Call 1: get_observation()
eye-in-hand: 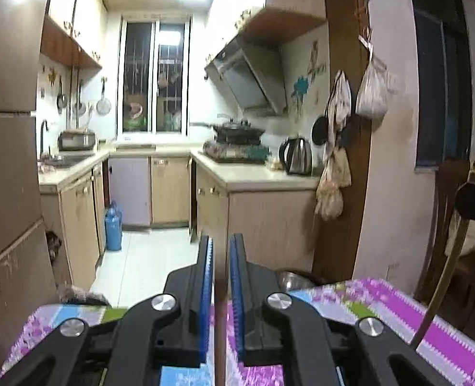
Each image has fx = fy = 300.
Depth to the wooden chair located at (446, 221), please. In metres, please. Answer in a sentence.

The camera's distance to the wooden chair located at (446, 221) comes out to 1.42 m.

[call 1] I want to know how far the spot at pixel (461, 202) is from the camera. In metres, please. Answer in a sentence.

The distance between the lens and the spot at pixel (461, 202) is 0.12 m.

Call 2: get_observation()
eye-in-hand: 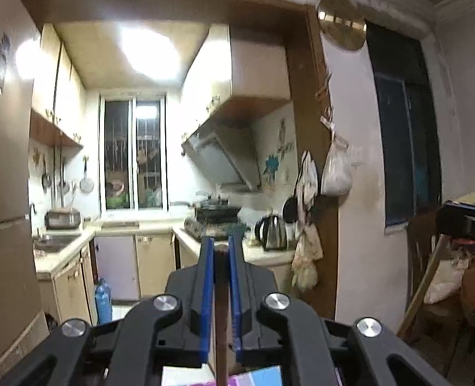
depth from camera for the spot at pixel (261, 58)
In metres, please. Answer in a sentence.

The estimated depth of the spot at pixel (261, 58) from the camera is 1.56 m.

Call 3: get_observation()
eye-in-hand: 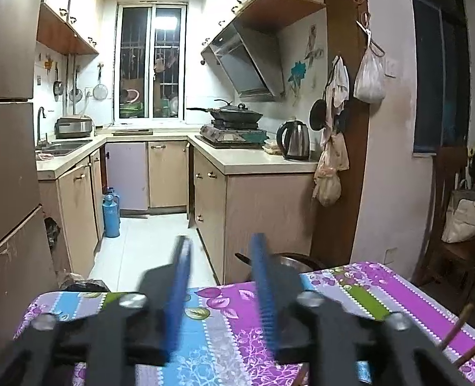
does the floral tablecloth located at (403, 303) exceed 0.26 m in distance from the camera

yes

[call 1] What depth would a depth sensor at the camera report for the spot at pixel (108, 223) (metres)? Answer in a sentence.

The camera's distance to the spot at pixel (108, 223) comes out to 2.29 m.

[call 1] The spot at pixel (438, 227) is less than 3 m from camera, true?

yes

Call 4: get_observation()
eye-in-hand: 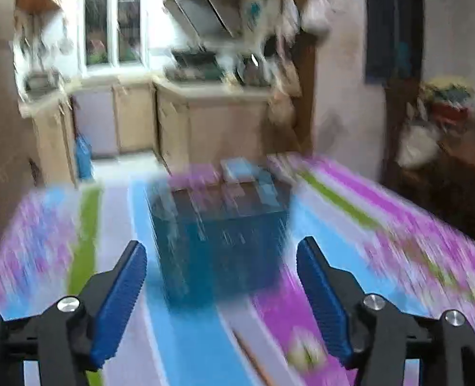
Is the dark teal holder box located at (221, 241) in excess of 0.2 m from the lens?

yes

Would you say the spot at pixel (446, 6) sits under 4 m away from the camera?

yes

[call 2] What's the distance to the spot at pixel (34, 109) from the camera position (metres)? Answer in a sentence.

Looking through the camera, the spot at pixel (34, 109) is about 1.37 m away.

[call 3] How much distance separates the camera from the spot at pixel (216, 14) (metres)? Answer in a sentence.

The camera sees the spot at pixel (216, 14) at a depth of 2.17 m.

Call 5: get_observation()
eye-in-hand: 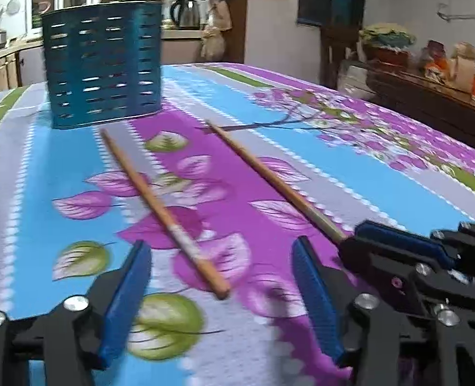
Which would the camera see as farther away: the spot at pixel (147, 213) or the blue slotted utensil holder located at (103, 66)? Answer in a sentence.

In this photo, of the spot at pixel (147, 213) and the blue slotted utensil holder located at (103, 66), the more distant one is the blue slotted utensil holder located at (103, 66).

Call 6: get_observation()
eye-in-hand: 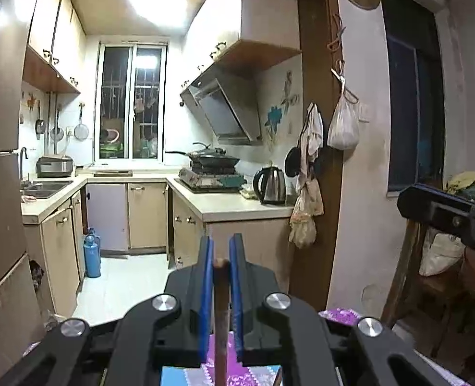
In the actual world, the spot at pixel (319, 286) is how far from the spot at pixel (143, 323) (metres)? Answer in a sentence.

Between the spot at pixel (319, 286) and the spot at pixel (143, 323), the distance is 1.53 m.

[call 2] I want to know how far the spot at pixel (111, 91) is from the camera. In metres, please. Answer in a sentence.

From the lens, the spot at pixel (111, 91) is about 3.06 m away.

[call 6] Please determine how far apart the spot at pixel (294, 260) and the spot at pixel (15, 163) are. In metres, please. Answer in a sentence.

The distance of the spot at pixel (294, 260) from the spot at pixel (15, 163) is about 1.43 m.

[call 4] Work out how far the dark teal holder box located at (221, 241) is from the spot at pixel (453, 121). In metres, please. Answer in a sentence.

In the real scene, the dark teal holder box located at (221, 241) and the spot at pixel (453, 121) are separated by 2.06 m, point to point.

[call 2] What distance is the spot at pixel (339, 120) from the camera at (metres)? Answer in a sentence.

The estimated depth of the spot at pixel (339, 120) from the camera is 1.38 m.

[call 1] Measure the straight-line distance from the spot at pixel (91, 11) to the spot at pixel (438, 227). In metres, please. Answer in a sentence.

The distance of the spot at pixel (91, 11) from the spot at pixel (438, 227) is about 3.02 m.

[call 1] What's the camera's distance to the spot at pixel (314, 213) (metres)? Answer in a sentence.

The spot at pixel (314, 213) has a depth from the camera of 1.55 m.

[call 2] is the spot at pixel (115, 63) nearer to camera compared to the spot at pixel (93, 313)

no

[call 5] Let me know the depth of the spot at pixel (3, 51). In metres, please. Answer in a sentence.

From the lens, the spot at pixel (3, 51) is about 1.45 m away.

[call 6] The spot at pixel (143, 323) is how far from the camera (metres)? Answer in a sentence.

From where the picture was taken, the spot at pixel (143, 323) is about 0.07 m away.

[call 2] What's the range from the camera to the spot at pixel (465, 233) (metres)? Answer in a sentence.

The range from the camera to the spot at pixel (465, 233) is 0.13 m.

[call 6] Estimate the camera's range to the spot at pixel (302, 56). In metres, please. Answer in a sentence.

The distance from the camera to the spot at pixel (302, 56) is 1.53 m.

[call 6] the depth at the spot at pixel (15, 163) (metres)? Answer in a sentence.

The picture puts the spot at pixel (15, 163) at a depth of 0.74 m.

